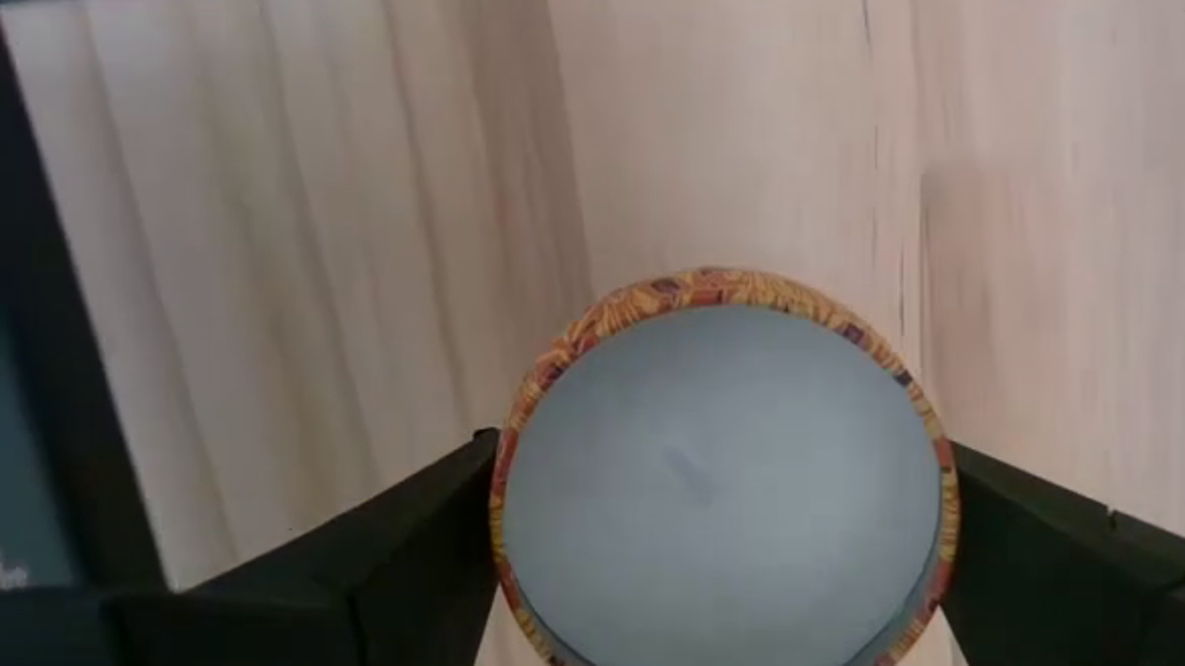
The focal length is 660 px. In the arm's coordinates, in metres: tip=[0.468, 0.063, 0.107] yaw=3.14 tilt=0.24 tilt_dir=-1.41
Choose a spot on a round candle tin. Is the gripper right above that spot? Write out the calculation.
Round candle tin: pixel (722, 484)
Going straight down, the gripper lands at: (714, 464)
Offset right in the picture ≈ 0.000 m
Offset up in the picture ≈ 0.003 m
Picture right, in the arm's axes = (cos(yaw), sin(yaw)) = (cos(3.14), sin(3.14)) = (-1.000, 0.002)
Picture up, in the arm's axes = (-sin(yaw), cos(yaw)) = (-0.002, -1.000)
Move = offset right · picture right + offset up · picture up = 0.000 · (-1.000, 0.002) + 0.003 · (-0.002, -1.000) = (0.000, -0.003) m
Target = tip + move = (0.468, 0.063) + (0.000, -0.003) = (0.468, 0.060) m
Distance to move = √(0.000² + (-0.003)²) = 0.003 m
Lined up (within 0.02 m)? 0.003 < 0.02, so yes
